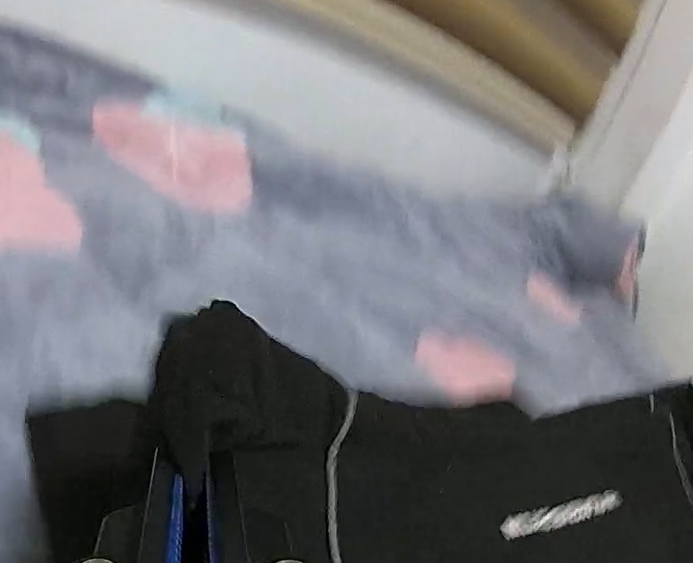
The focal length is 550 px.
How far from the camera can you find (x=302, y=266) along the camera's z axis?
2.069ft

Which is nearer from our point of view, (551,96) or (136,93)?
(136,93)

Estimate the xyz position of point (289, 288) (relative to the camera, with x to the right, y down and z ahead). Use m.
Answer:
(-0.060, 0.007, 0.578)

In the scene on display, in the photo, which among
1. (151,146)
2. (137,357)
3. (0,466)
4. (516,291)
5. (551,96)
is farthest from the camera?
(551,96)

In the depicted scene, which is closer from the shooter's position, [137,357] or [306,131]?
[137,357]

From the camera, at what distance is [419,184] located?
106.5cm

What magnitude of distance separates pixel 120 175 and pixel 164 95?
0.793 ft

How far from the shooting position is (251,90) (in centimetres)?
83.5

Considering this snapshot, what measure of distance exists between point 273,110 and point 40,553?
77.0 centimetres

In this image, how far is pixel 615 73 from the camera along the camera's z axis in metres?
1.09

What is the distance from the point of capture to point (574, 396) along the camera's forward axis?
0.74 metres

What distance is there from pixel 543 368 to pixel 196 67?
0.67 m

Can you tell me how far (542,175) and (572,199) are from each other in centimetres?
11.9

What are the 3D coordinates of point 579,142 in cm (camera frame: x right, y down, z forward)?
(55.1, -31.4, 117.2)

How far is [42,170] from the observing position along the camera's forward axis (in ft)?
1.62

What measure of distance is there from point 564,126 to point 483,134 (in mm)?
219

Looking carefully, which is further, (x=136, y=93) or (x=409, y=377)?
(x=136, y=93)

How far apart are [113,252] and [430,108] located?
27.84 inches

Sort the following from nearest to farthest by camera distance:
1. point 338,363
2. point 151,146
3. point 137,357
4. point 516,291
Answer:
point 137,357, point 338,363, point 151,146, point 516,291

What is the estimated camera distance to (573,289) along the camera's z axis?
1072 millimetres

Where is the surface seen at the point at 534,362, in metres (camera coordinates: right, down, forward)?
(0.270, 0.107, 0.749)

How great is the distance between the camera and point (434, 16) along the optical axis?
853 mm

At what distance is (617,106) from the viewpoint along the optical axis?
110.5 cm
